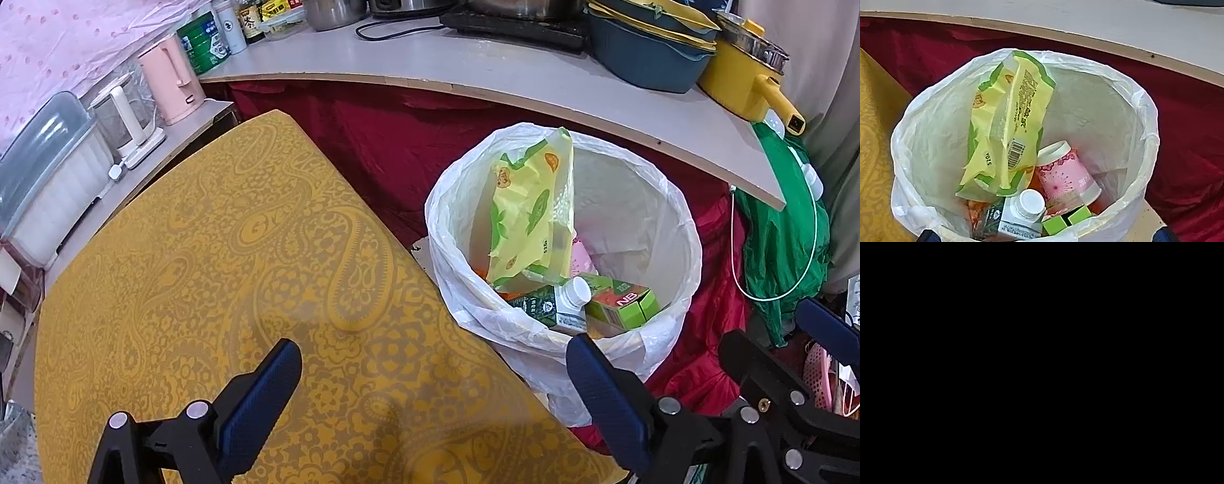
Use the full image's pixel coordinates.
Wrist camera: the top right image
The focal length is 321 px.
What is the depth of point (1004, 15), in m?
0.438
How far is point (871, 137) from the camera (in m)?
0.344
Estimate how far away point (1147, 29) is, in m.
0.372
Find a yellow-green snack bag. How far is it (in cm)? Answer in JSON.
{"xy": [1011, 120], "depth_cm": 30.3}
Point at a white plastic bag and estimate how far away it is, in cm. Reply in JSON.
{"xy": [1128, 125], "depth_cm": 32.6}
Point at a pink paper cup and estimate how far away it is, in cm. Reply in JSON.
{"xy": [1066, 179], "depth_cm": 40.5}
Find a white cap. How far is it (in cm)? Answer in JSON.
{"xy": [1031, 201], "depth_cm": 31.0}
